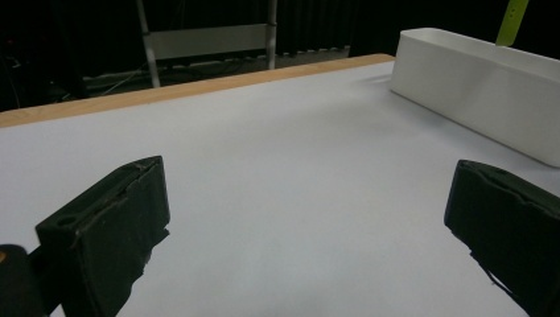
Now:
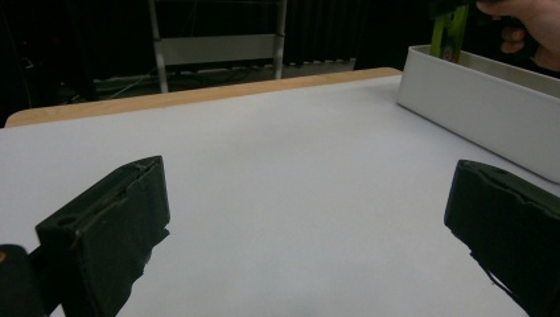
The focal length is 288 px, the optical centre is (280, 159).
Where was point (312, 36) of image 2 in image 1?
[305, 24]
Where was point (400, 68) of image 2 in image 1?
[393, 53]
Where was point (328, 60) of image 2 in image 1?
[322, 48]
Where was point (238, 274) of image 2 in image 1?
[226, 275]
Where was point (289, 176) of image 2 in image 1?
[279, 170]
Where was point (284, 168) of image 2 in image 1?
[274, 162]
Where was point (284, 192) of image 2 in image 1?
[274, 187]
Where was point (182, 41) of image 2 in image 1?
[172, 34]
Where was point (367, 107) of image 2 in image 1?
[360, 95]
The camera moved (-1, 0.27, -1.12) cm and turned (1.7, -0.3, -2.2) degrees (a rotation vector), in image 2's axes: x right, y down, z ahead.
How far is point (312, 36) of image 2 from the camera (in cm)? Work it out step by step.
In image 1: (305, 24)
Lens distortion: small
With the camera's turn undone = (305, 24) rotated by (-1.7, 0.3, 2.2) degrees = (311, 35)
Parallax in x = 311 - 312 = -1 px, too small to triangulate
Estimated depth: about 251.6 cm
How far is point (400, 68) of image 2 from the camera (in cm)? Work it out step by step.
In image 1: (393, 53)
Lens distortion: small
With the camera's turn undone = (393, 53) rotated by (-1.7, 0.3, 2.2) degrees = (397, 67)
Parallax in x = 397 - 400 = -3 px, too small to triangulate
Estimated depth: about 138.3 cm
